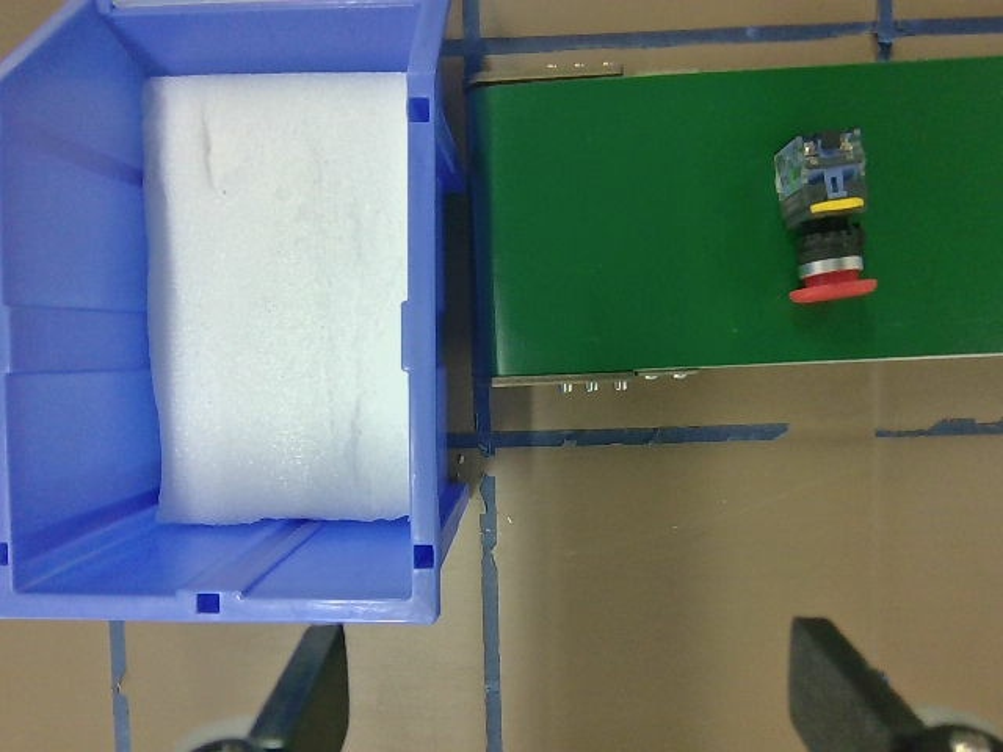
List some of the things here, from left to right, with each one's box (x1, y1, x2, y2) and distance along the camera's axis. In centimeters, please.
1. blue plastic bin: [0, 0, 467, 622]; 36.6 cm
2. white foam sheet: [144, 74, 409, 523]; 41.5 cm
3. green board: [472, 58, 1003, 376]; 36.3 cm
4. red emergency stop button: [790, 269, 878, 304]; 34.2 cm

